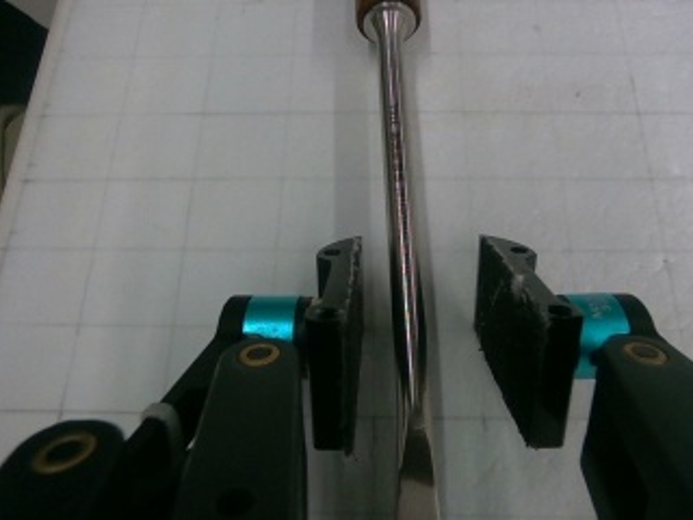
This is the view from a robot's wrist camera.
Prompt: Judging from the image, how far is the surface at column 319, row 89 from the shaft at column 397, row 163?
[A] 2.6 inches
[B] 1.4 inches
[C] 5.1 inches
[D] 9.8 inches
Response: B

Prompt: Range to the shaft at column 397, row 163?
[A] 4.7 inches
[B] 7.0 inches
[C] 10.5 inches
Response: A

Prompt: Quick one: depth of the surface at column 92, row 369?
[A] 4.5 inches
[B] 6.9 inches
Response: A

